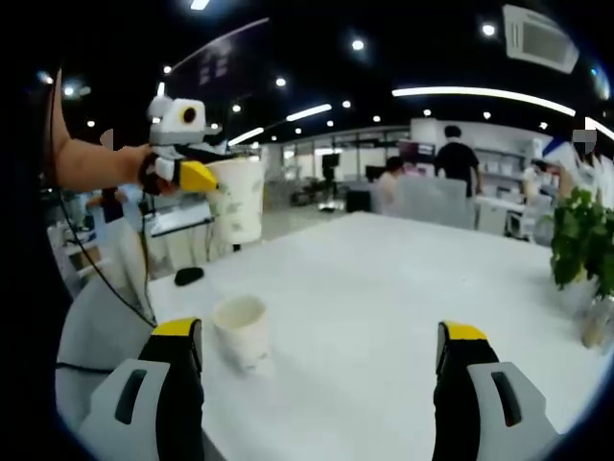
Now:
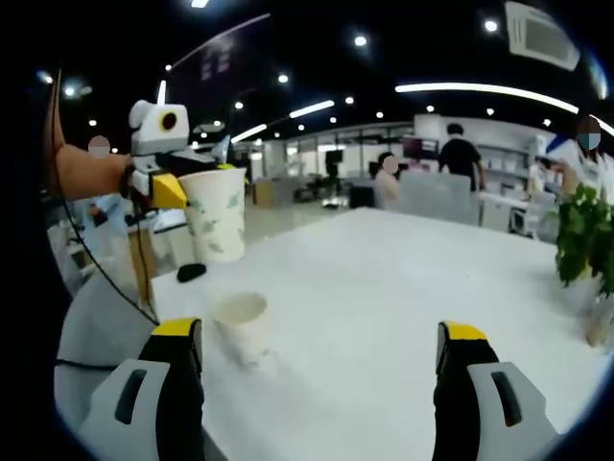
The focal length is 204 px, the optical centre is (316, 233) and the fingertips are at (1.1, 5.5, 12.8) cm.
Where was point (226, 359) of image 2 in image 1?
[224, 364]
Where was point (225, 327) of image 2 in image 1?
[223, 332]
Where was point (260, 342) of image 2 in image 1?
[258, 346]
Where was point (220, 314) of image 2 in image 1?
[218, 319]
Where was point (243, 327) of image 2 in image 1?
[241, 331]
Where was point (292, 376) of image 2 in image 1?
[289, 379]
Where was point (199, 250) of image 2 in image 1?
[196, 253]
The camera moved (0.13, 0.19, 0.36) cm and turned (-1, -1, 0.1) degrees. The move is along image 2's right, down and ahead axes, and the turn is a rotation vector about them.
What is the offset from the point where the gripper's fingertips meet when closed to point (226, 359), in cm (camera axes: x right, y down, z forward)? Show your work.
Match in image 1: (224, 364)
Lens distortion: too large to triangulate
Estimated depth ~ 25.0 cm
Right of the camera ~ -14.0 cm
Down from the camera ~ 19.5 cm
From the fingertips = (right, down, depth) - fingertips = (-14.0, 19.5, 25.0) - (1.1, 5.5, 12.8) = (-15.1, 14.0, 12.2) cm
Between the fingers? no
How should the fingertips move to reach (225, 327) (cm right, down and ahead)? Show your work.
Match in image 1: (223, 332)
Lens distortion: too large to triangulate
Estimated depth ~ 19.4 cm
Right of the camera ~ -10.1 cm
Down from the camera ~ 10.5 cm
From the fingertips = (right, down, depth) - fingertips = (-10.1, 10.5, 19.4) - (1.1, 5.5, 12.8) = (-11.2, 5.0, 6.6) cm
Between the fingers? no
